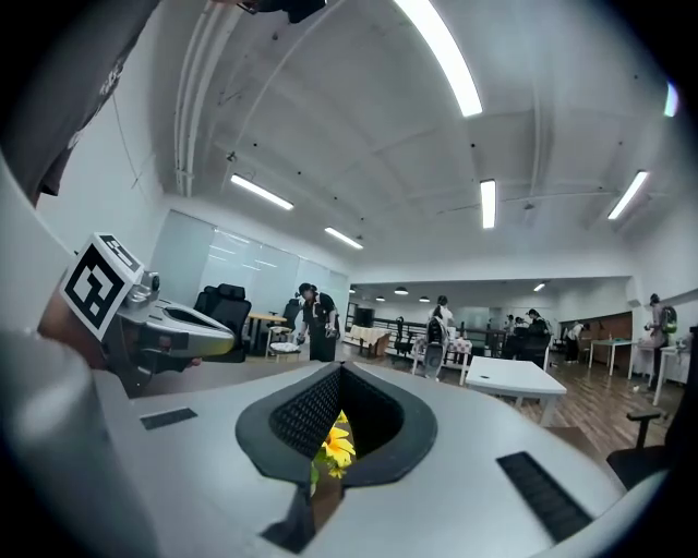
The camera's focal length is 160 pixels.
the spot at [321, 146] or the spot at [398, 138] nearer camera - the spot at [398, 138]
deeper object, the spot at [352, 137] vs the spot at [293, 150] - the spot at [293, 150]
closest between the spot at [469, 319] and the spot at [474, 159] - the spot at [474, 159]
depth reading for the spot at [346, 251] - 6.1 metres
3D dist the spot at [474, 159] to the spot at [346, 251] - 4.7 metres
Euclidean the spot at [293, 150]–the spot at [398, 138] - 2.0 metres
